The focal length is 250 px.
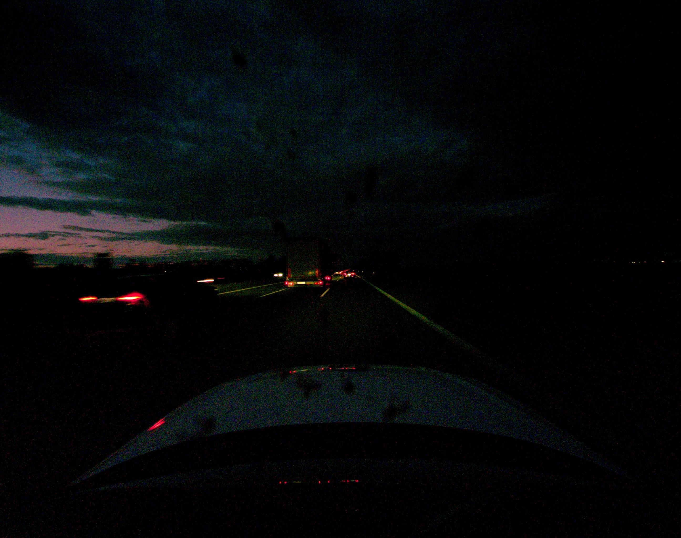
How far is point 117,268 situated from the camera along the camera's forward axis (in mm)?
37670

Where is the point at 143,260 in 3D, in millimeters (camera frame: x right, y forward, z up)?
(-33657, 42457, 1136)

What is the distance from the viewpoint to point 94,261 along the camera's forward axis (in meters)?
31.9

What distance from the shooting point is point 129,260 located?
4005 cm

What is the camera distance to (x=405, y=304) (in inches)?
416

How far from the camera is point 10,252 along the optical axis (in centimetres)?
2592

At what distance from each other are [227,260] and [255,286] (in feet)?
169

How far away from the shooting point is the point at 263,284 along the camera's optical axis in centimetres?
2787

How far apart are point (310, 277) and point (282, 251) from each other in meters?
2.58

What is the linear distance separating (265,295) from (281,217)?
5373mm

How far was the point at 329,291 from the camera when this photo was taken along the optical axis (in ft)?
59.3

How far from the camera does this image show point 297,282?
17.7m

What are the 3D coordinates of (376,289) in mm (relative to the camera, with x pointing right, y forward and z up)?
(2368, 19400, -1625)

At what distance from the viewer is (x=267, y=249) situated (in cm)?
1747

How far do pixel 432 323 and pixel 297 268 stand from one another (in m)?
12.1

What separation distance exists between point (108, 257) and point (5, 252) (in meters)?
7.81

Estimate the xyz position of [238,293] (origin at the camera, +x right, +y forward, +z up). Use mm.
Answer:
(-7476, 17881, -1771)
